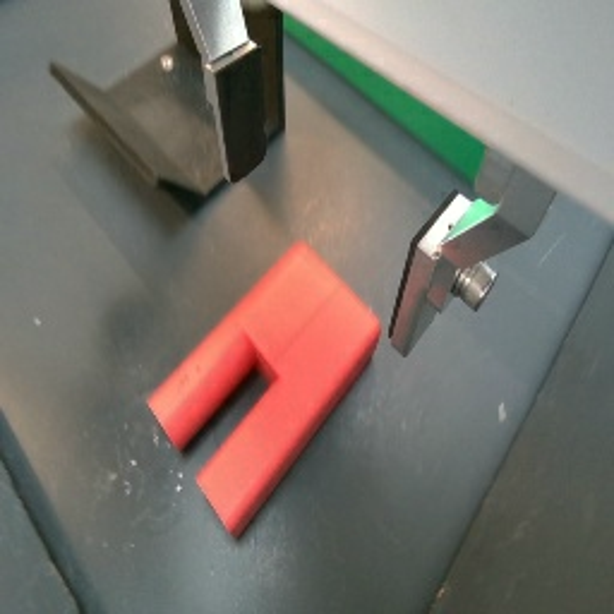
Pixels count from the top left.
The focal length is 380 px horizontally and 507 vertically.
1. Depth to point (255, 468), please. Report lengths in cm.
15.9 cm or so.
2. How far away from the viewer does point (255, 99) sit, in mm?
The camera is 160 mm from point (255, 99).
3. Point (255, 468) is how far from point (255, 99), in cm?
Around 11.8 cm, point to point.
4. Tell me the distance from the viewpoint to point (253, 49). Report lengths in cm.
Its depth is about 15.0 cm.
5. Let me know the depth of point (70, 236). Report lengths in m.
Point (70, 236) sits about 0.237 m away.
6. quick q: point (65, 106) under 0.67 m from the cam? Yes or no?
Yes.
